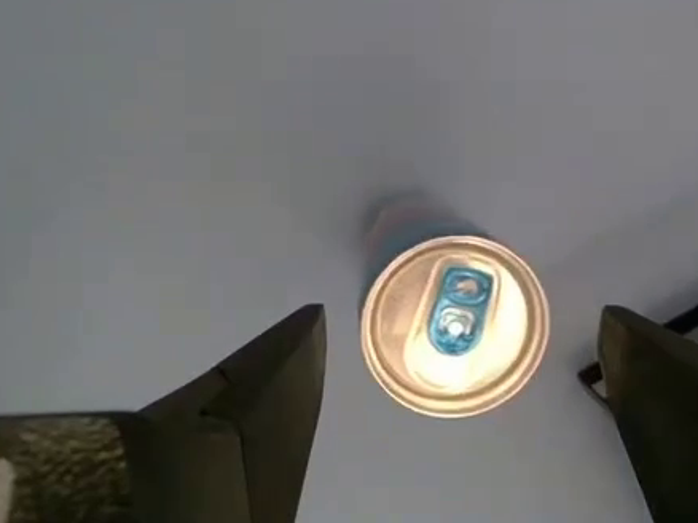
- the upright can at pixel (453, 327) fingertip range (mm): 31
